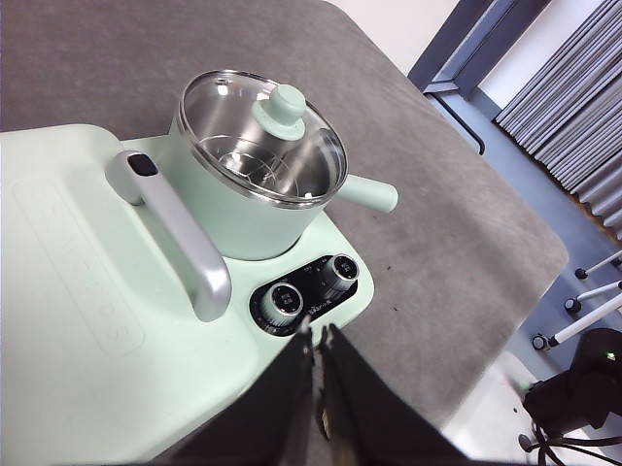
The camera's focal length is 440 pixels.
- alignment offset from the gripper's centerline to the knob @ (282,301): 3.2 centimeters left, 11.6 centimeters down
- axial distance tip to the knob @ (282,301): 22.8 centimeters
